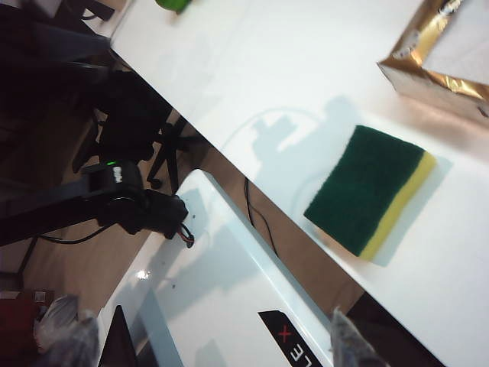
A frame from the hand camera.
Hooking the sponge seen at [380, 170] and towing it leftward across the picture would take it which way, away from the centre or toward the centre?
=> Toward the centre.
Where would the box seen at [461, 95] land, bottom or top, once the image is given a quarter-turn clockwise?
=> Bottom.
